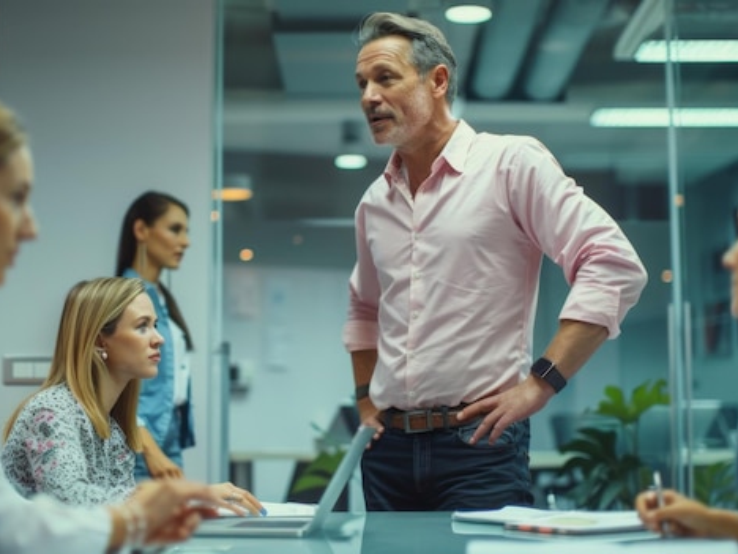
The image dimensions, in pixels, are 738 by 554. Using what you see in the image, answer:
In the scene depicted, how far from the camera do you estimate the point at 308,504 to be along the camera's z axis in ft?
6.12

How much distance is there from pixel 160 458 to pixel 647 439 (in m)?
2.71

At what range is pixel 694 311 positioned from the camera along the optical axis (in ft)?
11.3

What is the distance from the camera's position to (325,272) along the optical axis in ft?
16.8

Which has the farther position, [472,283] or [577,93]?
[577,93]

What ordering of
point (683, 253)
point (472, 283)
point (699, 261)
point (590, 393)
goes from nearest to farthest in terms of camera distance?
point (472, 283) → point (699, 261) → point (683, 253) → point (590, 393)

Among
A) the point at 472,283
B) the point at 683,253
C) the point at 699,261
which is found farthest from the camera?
the point at 683,253

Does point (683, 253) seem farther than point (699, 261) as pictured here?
Yes

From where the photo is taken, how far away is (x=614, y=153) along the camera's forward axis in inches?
208

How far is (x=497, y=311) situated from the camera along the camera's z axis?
201 cm

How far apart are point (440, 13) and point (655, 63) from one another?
1.30m

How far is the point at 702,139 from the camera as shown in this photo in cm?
381

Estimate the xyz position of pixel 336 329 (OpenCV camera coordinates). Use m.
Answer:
(-0.15, 0.23, 5.17)

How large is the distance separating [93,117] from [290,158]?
3.74 ft

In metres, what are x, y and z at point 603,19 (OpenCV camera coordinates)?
(1.01, -1.11, 4.97)

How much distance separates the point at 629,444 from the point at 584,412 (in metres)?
0.36

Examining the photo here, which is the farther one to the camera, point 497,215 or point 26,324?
point 26,324

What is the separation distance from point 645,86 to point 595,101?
26cm

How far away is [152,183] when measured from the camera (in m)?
4.14

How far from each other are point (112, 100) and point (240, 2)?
2.24 feet

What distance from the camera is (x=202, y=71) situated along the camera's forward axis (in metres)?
4.22

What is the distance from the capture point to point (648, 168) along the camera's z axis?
17.4 feet

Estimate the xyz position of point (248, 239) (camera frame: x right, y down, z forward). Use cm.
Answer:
(-52, -16, 495)
